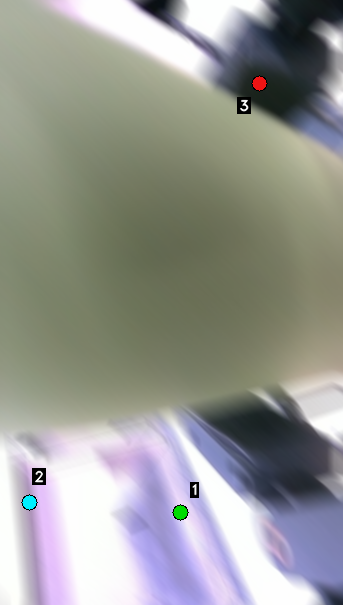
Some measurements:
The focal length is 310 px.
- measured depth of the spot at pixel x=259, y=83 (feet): 0.2
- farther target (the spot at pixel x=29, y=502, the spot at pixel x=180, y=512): spot at pixel x=180, y=512
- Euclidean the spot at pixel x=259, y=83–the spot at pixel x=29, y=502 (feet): 5.1
